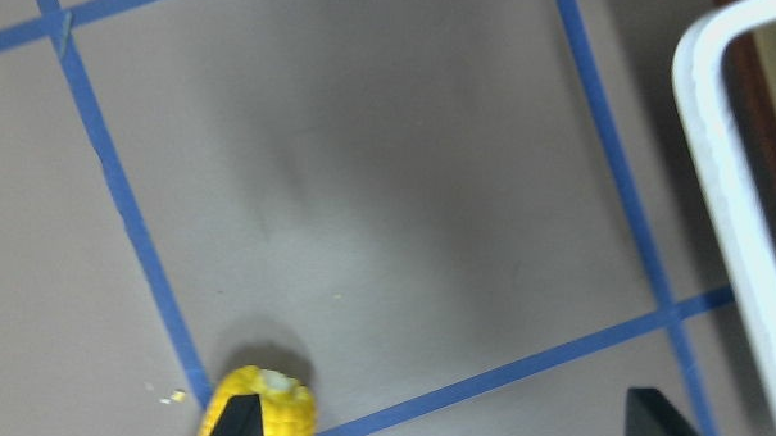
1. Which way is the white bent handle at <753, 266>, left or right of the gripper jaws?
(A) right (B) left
(A) right
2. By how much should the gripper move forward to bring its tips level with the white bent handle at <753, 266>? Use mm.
11mm.
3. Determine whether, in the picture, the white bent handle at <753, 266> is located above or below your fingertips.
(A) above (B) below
(A) above
